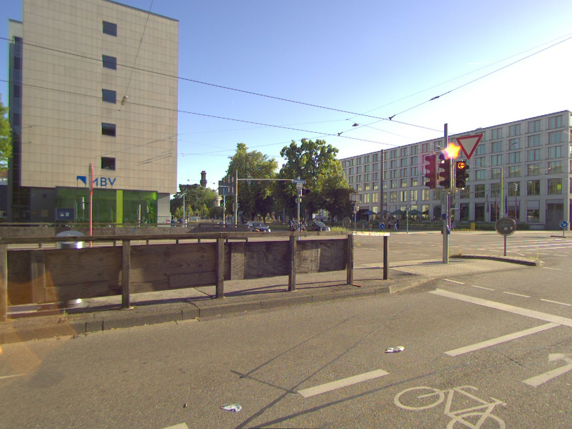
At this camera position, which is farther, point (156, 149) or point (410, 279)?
point (156, 149)

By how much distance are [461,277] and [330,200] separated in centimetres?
5243

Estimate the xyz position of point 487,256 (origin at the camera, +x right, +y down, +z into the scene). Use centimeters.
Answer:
(731, 145, 1280)

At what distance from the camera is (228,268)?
5.93 meters

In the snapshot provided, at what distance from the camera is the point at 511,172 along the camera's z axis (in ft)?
259

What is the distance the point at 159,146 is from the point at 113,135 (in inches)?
179

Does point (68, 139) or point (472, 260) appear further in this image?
point (68, 139)

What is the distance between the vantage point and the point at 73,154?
34.1 meters

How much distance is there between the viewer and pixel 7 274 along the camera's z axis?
443 centimetres

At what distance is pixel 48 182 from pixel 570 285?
126ft

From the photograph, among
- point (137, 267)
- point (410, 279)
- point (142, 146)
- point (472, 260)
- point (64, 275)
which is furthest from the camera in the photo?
point (142, 146)

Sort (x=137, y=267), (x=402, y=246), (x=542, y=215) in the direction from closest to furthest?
(x=137, y=267) → (x=402, y=246) → (x=542, y=215)

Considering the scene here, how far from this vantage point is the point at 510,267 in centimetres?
1044

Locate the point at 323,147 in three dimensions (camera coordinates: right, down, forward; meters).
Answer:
(7.02, -12.00, 66.25)

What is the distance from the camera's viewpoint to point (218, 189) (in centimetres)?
3464

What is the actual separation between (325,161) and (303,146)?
6428mm

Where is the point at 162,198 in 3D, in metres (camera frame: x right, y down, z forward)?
(-13.62, -1.63, 38.75)

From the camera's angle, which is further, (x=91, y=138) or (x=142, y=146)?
(x=142, y=146)

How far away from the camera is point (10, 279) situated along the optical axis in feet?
14.6

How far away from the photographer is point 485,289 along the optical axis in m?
7.40

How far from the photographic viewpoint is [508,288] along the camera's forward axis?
7568 mm

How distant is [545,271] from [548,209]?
7810 cm

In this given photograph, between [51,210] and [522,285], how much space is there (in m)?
37.8
